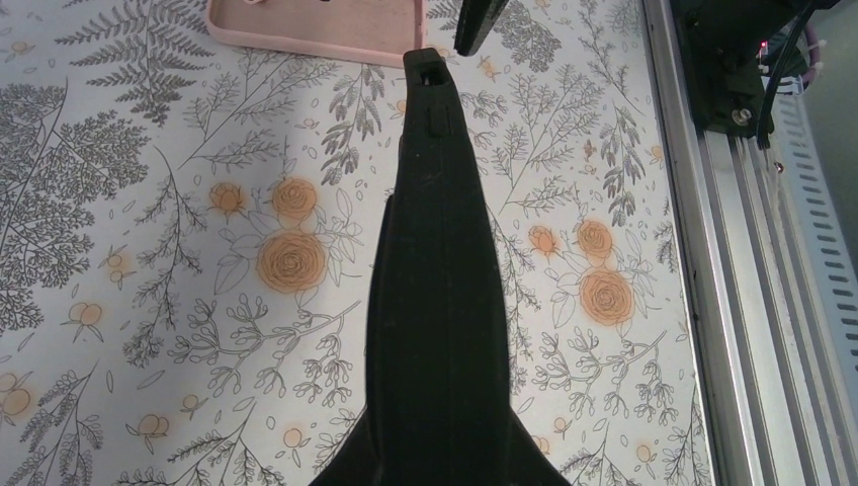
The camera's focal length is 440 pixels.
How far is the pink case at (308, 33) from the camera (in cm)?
30.9
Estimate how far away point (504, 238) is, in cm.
29.2
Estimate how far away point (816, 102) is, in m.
0.399
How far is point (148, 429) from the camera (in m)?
0.215
